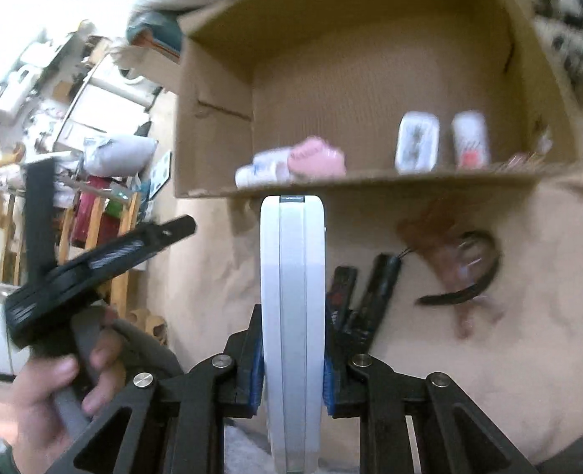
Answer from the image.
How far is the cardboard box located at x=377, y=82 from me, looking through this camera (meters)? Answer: Somewhere near 0.200 meters.
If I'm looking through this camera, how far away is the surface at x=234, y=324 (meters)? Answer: 0.260 meters or so.
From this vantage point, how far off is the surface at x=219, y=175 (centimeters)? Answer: I'd estimate 23.0 centimeters.
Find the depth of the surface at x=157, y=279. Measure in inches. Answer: Close to 47.1 inches.
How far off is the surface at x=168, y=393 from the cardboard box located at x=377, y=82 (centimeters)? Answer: My estimate is 26.4 centimeters.
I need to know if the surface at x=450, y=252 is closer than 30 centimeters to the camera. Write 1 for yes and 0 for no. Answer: 1
